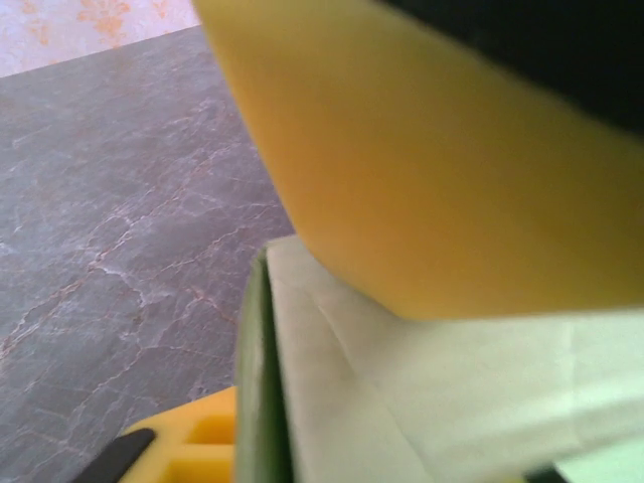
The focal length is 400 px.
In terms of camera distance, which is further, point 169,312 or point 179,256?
point 179,256

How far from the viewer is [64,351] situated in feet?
0.524

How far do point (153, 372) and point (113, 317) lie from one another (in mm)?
37

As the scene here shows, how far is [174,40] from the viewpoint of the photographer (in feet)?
1.567

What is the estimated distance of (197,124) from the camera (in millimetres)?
310

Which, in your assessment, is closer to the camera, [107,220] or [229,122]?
[107,220]

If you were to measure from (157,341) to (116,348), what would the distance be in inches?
0.65

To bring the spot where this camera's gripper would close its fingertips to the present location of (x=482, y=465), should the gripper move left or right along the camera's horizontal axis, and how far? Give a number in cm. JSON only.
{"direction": "right", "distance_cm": 2.3}

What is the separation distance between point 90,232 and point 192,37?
371 millimetres

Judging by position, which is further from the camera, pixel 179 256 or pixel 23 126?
pixel 23 126

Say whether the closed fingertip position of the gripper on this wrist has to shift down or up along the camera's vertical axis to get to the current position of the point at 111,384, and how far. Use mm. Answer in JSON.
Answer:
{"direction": "down", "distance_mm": 19}

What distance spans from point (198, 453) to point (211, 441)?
0.052 ft

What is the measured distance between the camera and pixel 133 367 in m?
0.154

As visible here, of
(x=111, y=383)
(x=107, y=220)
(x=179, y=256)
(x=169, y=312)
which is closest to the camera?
(x=111, y=383)

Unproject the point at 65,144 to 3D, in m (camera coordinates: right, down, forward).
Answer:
(-0.185, -0.072, 0.288)

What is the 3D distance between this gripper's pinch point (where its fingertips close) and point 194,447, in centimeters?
4.0

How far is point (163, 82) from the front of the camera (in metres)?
0.378

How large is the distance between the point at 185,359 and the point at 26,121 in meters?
0.282

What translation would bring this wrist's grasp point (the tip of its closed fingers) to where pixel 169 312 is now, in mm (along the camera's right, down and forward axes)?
(-66, -4, 81)

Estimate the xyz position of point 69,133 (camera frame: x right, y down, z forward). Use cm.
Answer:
(-19.0, -8.4, 30.1)

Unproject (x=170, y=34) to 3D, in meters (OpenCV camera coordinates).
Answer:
(-0.185, -0.263, 0.496)

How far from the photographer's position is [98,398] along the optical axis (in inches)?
5.70

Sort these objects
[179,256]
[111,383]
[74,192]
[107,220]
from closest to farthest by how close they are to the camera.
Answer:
[111,383] < [179,256] < [107,220] < [74,192]

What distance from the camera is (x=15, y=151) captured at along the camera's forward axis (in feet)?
0.923

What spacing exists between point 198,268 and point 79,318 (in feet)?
0.180

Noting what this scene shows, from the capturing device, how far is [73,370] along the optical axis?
0.502 feet

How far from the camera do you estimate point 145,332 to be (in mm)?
167
